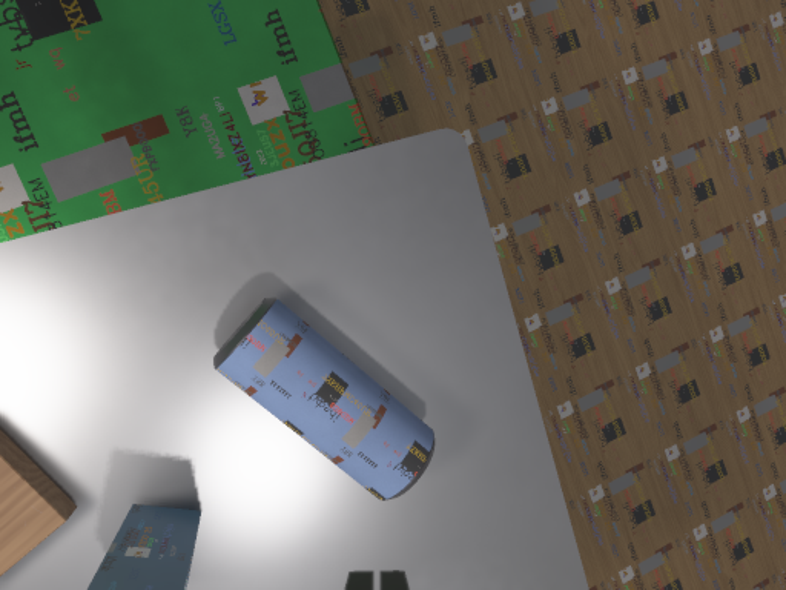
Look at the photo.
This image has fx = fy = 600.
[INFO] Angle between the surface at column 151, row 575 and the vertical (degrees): 0
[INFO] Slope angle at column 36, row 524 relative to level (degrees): 0
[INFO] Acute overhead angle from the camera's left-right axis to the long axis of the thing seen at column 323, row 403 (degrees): 41
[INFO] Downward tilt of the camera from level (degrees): 77
